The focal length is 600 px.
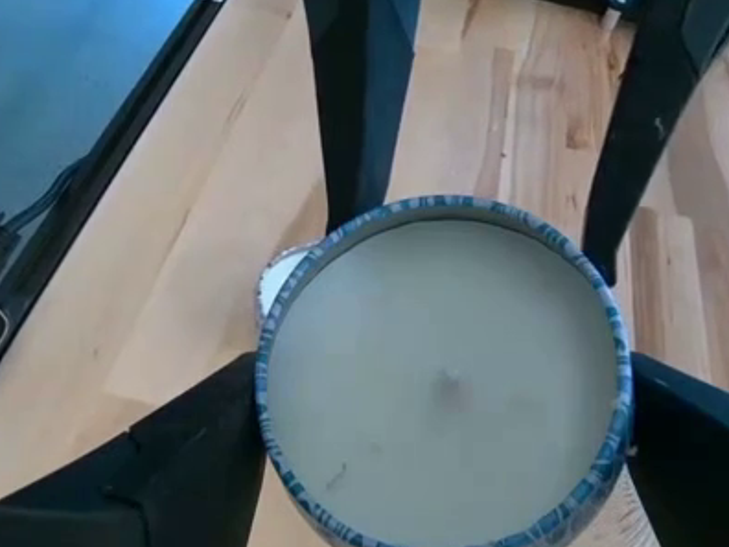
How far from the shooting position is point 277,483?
27.0cm

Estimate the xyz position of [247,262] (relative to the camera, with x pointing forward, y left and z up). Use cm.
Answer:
(33.5, 6.4, 0.6)

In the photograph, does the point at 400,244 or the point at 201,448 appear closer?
the point at 201,448

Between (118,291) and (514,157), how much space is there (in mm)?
261

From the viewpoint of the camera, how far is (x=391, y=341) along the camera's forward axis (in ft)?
0.331

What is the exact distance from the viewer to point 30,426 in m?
0.274

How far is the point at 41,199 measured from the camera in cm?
33.1

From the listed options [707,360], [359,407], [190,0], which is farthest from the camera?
[190,0]

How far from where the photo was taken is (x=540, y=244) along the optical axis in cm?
10.1

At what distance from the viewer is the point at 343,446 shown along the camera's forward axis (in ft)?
0.306

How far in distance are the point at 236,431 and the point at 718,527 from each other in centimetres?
6.4

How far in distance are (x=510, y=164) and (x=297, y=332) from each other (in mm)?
327

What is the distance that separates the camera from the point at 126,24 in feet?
5.792

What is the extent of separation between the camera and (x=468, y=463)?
0.291 ft

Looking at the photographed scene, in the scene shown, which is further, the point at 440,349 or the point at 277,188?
the point at 277,188

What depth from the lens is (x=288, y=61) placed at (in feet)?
1.436

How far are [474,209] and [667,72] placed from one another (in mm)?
37

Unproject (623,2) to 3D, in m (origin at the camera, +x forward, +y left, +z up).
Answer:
(0.485, -0.215, 0.225)

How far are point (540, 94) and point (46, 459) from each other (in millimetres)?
391

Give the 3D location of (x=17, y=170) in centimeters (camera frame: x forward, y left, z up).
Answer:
(143.0, 81.0, 24.1)

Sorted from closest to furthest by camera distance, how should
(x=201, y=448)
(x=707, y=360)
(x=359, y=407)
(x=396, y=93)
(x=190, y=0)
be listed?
(x=201, y=448), (x=359, y=407), (x=396, y=93), (x=707, y=360), (x=190, y=0)

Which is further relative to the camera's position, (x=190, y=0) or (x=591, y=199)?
(x=190, y=0)

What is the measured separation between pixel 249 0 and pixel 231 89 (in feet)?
0.354
